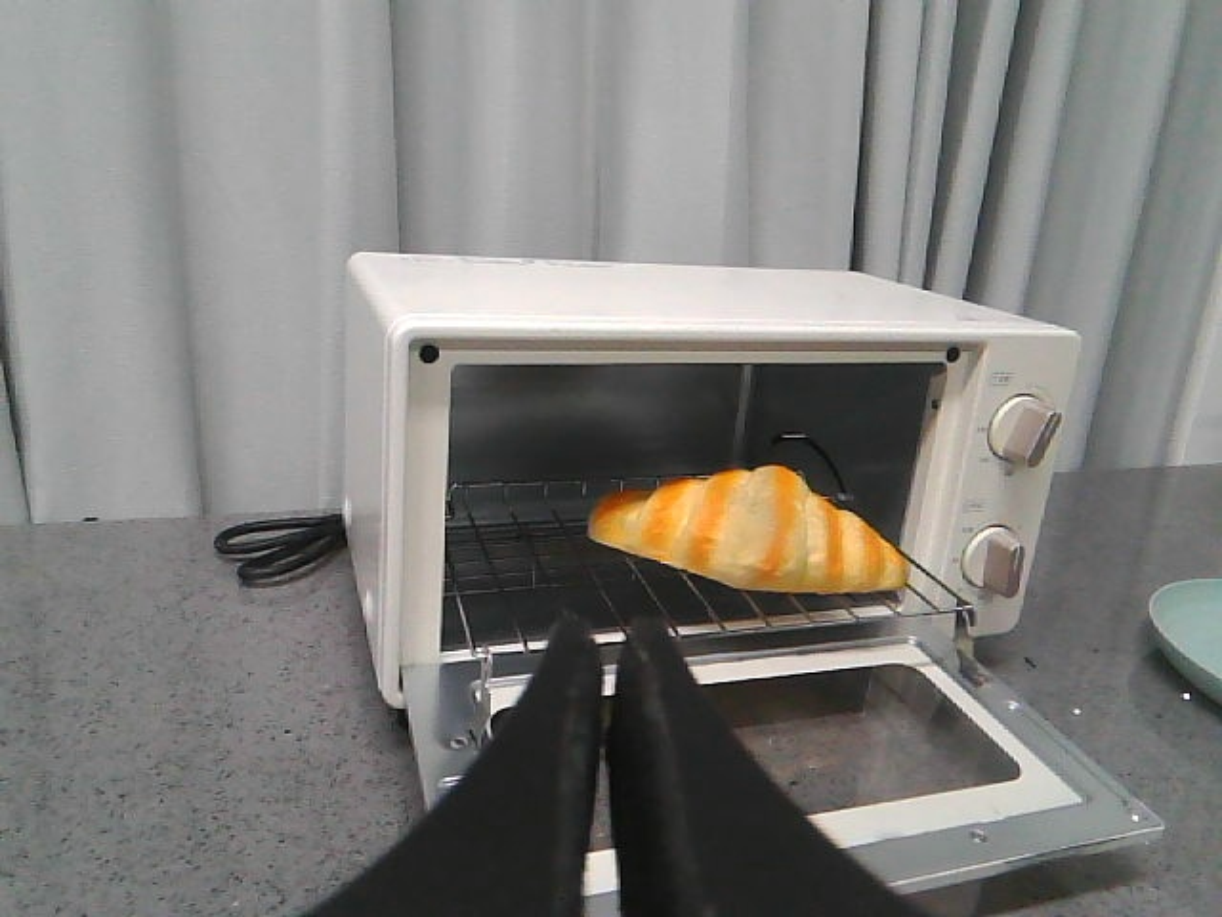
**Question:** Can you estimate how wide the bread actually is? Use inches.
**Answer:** 2.3 in

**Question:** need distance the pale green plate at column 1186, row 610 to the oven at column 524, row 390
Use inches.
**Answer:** 17.7 in

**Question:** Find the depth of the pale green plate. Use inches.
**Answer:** 24.1 in

